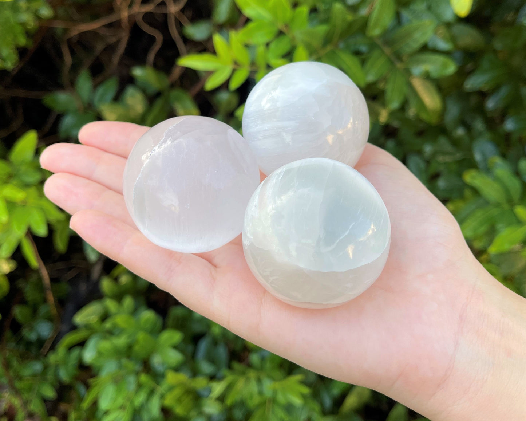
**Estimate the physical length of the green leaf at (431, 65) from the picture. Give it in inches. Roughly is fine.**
1 inch

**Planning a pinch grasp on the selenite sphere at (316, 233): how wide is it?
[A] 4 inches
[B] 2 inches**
[B] 2 inches

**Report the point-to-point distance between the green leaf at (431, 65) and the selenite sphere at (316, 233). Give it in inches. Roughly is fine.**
4 inches

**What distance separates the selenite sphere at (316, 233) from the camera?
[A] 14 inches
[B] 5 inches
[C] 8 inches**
[C] 8 inches

